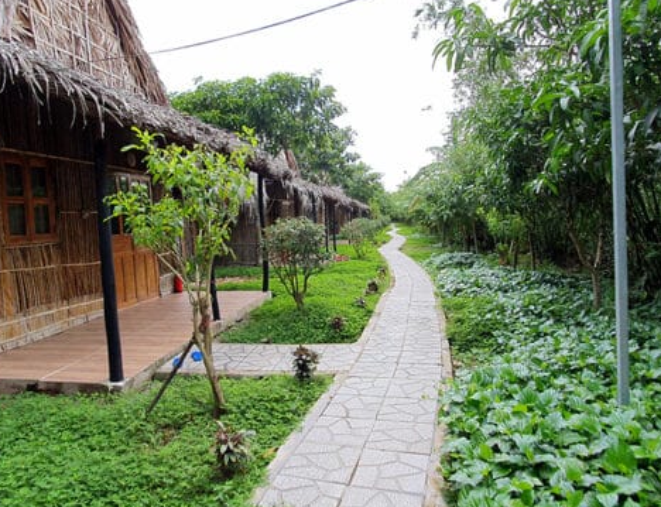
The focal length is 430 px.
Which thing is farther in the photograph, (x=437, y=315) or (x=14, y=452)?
(x=437, y=315)

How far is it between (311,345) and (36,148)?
4.30 metres

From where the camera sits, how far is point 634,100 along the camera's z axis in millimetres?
3104

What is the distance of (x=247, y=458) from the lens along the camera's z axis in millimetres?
2626

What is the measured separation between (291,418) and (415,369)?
1.59m

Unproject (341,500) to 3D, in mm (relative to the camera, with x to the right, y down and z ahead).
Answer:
(55, 1350, 2351)

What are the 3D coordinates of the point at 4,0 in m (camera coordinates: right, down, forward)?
(-3.72, -2.89, 4.78)

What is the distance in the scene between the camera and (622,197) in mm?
2304

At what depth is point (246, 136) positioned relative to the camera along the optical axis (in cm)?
337

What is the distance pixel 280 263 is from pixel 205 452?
4182 mm

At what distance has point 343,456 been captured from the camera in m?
2.79

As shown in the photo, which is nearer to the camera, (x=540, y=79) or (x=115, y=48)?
(x=540, y=79)

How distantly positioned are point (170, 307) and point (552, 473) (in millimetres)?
6186

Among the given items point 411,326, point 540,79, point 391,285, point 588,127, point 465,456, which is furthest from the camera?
point 391,285

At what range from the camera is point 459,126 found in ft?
28.4

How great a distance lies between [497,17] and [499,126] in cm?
126

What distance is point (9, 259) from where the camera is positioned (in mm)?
4904

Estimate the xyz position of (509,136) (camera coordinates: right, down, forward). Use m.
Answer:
(1.92, -1.27, 4.71)

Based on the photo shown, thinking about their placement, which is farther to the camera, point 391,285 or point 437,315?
point 391,285

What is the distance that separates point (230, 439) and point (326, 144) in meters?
13.7

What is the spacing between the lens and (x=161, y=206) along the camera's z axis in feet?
10.6

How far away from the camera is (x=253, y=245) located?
44.1 feet

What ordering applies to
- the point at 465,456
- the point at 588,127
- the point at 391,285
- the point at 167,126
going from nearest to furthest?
the point at 465,456 → the point at 588,127 → the point at 167,126 → the point at 391,285
